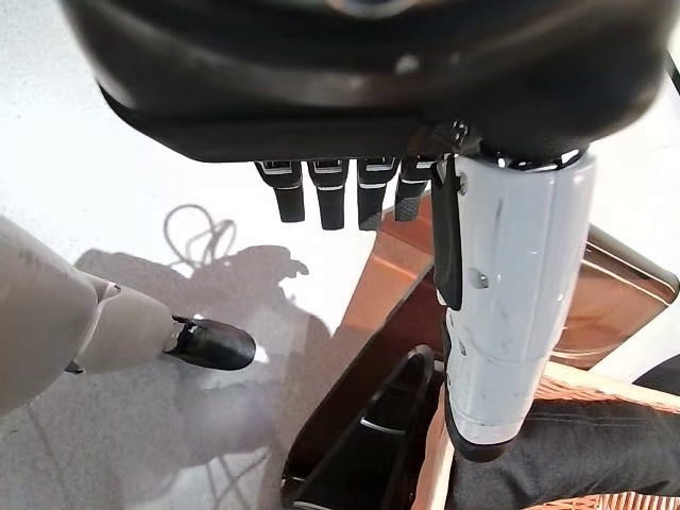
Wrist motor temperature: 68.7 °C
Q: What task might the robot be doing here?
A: Possibly handling dark cloth in a basket
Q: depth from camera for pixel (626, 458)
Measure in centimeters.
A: 23.4 centimeters
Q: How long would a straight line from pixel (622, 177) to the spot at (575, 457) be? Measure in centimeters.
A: 122.9 centimeters
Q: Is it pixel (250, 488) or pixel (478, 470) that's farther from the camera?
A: pixel (250, 488)
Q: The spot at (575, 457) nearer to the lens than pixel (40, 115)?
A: yes
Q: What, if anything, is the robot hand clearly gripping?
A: Nothing clearly gripped
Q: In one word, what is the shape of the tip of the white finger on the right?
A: Rounded
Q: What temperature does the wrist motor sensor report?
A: The wrist motor sensor reports 68.7 °C.
